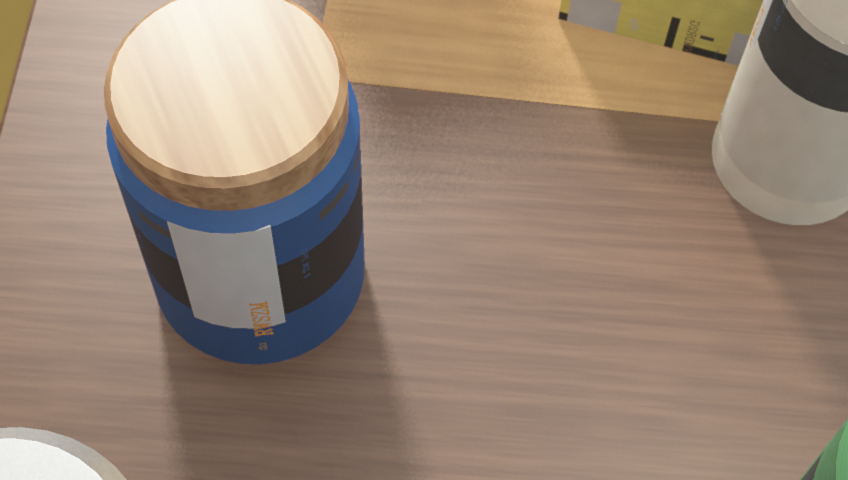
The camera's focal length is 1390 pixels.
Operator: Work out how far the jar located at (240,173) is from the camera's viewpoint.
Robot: 34 centimetres
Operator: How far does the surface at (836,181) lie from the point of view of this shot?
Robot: 44 centimetres
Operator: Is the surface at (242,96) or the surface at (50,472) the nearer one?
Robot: the surface at (50,472)
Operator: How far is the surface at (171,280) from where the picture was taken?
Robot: 39 centimetres
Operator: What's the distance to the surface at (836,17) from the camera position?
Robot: 37 centimetres
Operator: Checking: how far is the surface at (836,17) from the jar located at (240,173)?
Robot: 16 centimetres
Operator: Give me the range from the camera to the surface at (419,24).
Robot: 50 centimetres
